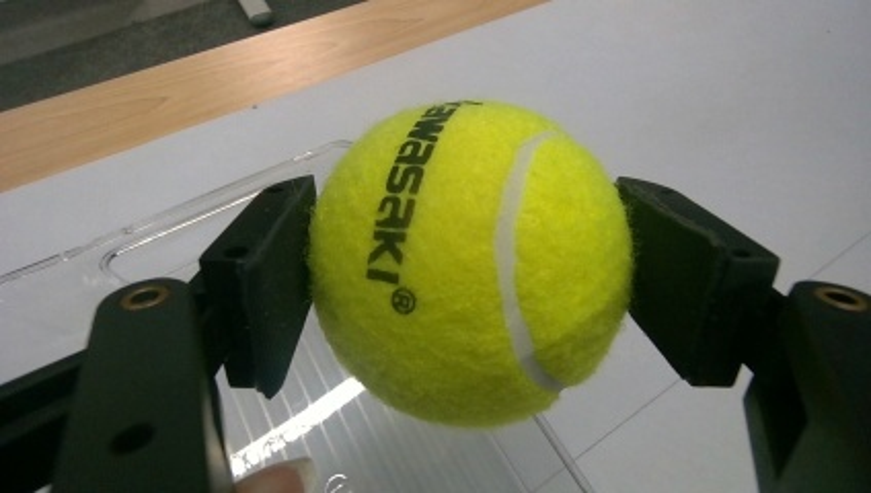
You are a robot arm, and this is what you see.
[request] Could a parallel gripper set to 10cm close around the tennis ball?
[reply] yep
